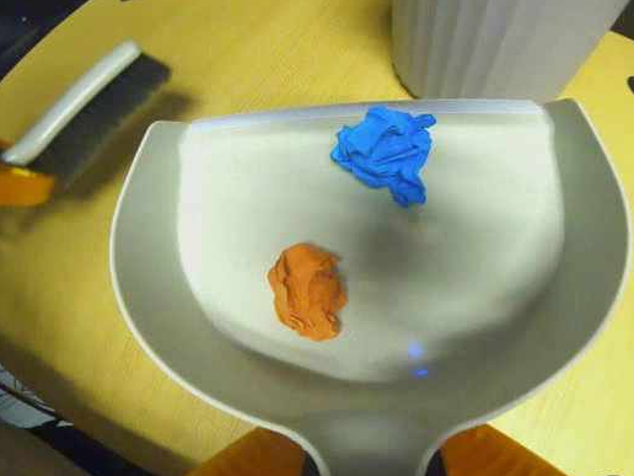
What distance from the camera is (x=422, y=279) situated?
0.524 ft

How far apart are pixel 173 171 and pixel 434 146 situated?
0.414 ft

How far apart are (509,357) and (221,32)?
0.40 metres

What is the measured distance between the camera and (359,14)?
33.2 centimetres

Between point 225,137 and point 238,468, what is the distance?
0.16 m

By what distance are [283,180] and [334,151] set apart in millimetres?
28

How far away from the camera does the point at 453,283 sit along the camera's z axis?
0.16m

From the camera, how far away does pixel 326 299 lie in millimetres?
162

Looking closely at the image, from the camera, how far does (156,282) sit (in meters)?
0.16

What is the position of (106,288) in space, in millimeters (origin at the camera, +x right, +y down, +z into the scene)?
(-158, 42, 260)

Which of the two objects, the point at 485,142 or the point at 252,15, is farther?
the point at 252,15

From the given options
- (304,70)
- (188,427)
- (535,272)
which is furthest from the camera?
(304,70)

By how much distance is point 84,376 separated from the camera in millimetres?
238

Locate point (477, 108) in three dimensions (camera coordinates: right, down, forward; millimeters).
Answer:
(74, -69, 164)

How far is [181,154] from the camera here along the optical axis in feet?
0.62

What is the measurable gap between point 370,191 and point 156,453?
234 mm

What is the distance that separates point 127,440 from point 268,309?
0.18 metres

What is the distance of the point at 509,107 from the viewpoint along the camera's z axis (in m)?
0.16

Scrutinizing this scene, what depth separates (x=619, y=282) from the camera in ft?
0.34

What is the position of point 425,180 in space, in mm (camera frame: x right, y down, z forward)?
(48, -29, 167)

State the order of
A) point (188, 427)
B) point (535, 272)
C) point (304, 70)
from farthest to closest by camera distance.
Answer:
1. point (304, 70)
2. point (188, 427)
3. point (535, 272)

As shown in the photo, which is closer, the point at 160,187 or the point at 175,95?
the point at 160,187

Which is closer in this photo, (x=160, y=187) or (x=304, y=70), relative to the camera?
(x=160, y=187)
